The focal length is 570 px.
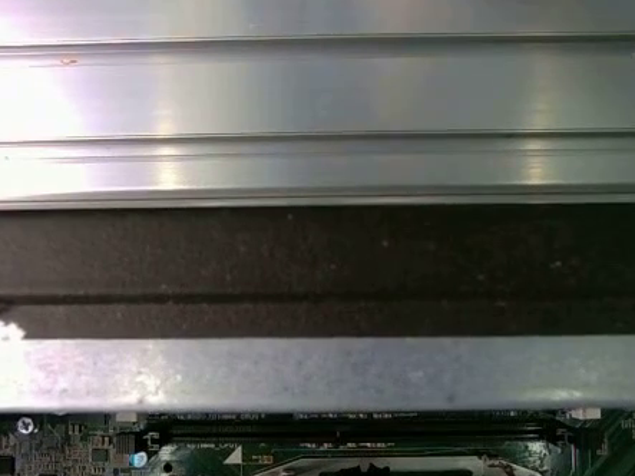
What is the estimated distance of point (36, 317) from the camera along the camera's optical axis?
0.05 m

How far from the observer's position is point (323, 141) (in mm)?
236

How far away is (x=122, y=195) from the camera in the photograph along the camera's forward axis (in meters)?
0.23

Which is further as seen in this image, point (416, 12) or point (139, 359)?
point (416, 12)

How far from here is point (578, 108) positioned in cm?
23.6

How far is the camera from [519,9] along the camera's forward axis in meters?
0.24

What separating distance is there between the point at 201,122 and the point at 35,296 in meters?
0.19

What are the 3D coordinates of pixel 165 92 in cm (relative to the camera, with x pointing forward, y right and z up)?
(23.5, -6.2, 5.9)

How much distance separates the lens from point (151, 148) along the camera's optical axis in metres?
0.23

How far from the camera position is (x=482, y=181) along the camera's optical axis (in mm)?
238

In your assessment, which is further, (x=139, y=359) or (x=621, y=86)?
(x=621, y=86)

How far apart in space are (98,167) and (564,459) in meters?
0.21

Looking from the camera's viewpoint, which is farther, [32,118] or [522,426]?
[32,118]

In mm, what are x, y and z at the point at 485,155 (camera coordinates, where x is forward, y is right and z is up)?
(238, 69, 34)

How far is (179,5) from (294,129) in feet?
0.23

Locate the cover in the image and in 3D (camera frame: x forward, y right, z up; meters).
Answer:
(429,465), at (0.191, 0.038, -0.078)

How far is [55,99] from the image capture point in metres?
0.23

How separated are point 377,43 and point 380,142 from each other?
0.04 m
